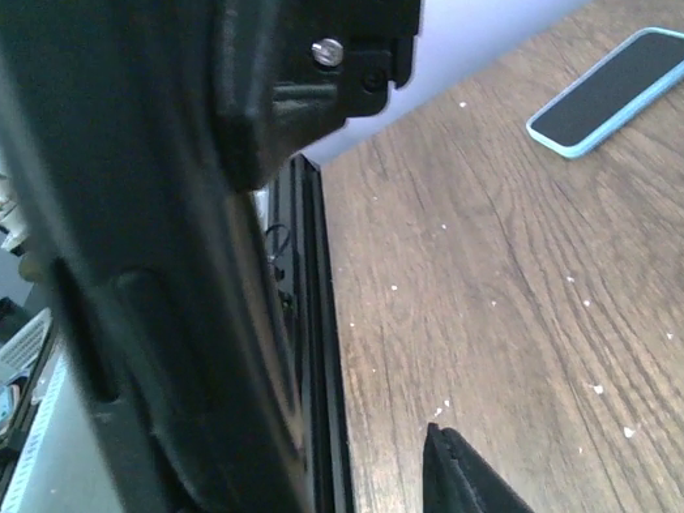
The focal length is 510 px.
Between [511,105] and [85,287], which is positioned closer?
[85,287]

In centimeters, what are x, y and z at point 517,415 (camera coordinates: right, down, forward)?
(12.4, 11.3, 35.4)

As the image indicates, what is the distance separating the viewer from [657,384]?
31.4cm

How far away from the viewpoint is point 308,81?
133 mm

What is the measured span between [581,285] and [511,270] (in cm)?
6.1

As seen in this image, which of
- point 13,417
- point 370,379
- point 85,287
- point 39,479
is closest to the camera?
point 85,287

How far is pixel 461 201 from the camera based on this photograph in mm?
517

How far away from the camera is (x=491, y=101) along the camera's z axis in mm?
589

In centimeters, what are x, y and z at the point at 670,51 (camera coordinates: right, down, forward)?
(29.8, -18.6, 46.0)

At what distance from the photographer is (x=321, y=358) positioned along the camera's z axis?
501 millimetres

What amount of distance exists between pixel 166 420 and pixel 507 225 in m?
0.445

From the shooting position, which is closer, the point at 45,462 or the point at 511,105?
the point at 511,105

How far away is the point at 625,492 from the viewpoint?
0.289 m

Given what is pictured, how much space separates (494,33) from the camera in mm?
679

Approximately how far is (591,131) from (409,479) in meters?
0.464

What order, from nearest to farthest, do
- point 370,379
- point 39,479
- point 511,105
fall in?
point 370,379, point 511,105, point 39,479

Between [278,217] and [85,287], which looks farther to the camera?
[278,217]

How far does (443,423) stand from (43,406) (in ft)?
2.182

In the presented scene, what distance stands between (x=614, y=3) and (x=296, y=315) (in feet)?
1.617

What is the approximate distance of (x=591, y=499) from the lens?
0.296 meters

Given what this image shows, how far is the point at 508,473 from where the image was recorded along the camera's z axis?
0.333m

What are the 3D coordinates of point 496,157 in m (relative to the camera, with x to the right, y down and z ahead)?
(0.160, -0.102, 0.528)

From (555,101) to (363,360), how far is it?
31.9 centimetres
